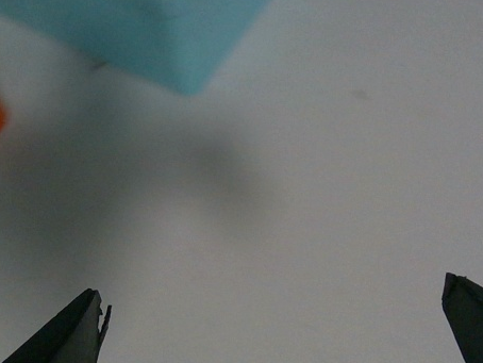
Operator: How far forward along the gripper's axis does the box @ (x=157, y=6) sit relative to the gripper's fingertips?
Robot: 21.1 centimetres
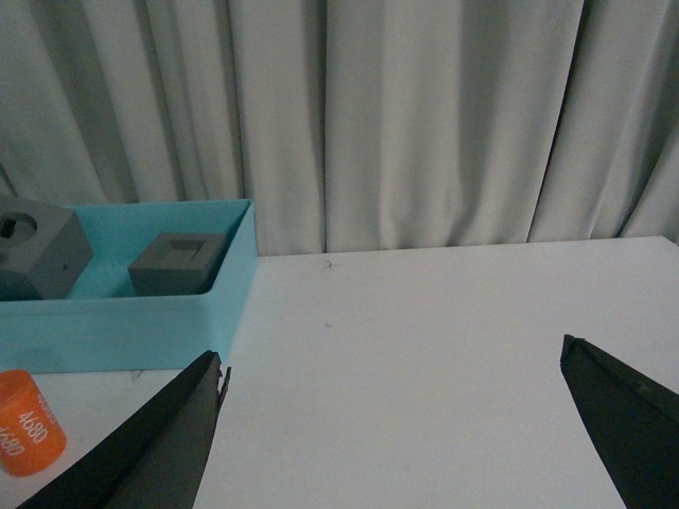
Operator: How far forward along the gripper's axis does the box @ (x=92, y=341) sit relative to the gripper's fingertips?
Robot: 25.6 centimetres
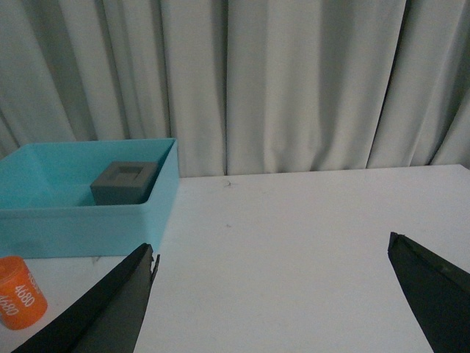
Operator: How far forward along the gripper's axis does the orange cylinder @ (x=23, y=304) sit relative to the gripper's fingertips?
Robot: 14.9 centimetres
